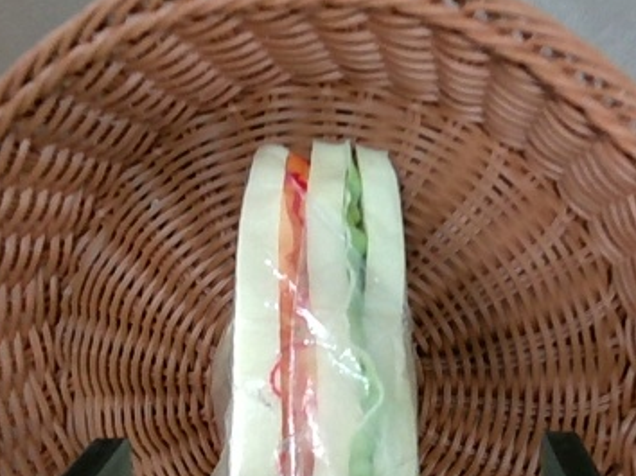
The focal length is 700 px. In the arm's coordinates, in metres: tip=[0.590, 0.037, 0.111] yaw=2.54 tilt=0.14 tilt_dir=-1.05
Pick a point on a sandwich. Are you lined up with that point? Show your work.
Sandwich: at (317, 378)
Going straight down, the gripper lands at: (348, 378)
Error right in the picture ≈ -0.009 m
Error up in the picture ≈ 0.000 m
Picture right, in the arm's axes = (cos(yaw), sin(yaw)) = (cos(2.54), sin(2.54)) = (-0.824, 0.566)
Picture up, in the arm's axes = (-sin(yaw), cos(yaw)) = (-0.566, -0.824)
Move = error right * picture right + error up * picture up = -0.009 * (-0.824, 0.566) + 0.000 * (-0.566, -0.824) = (0.007, -0.005) m
Target = tip + move = (0.590, 0.037) + (0.007, -0.005) = (0.597, 0.032) m
Distance to move = sqrt(0.007^2 + (-0.005)^2) = 0.009 m
Lined up (within 0.02 m)? 0.009 < 0.02, so yes
